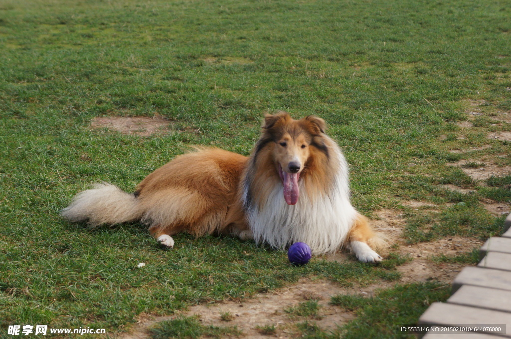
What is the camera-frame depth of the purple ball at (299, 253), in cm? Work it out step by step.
Edge pixels: (287, 253), (311, 253)
Actual span parallel to the image plane ≈ 19.2 cm
Span in the image = 311 - 287 = 24 px
Focal length ≈ 490 px
Depth = focal length * actual span / span in the image = 490 * 19.2 / 24 = 392.0 cm
